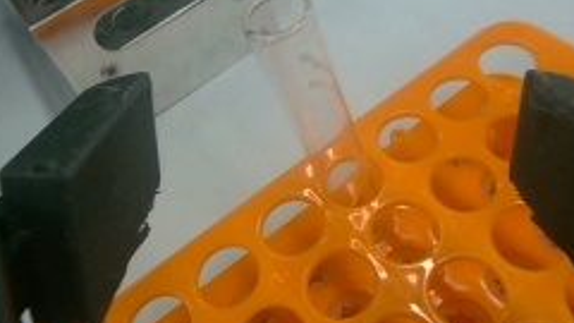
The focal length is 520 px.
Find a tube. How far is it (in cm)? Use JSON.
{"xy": [278, 20], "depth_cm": 10.6}
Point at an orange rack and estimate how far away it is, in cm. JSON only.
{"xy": [410, 295], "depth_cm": 13.1}
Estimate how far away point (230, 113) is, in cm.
24.8
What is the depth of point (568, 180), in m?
0.084
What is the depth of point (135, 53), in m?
0.231
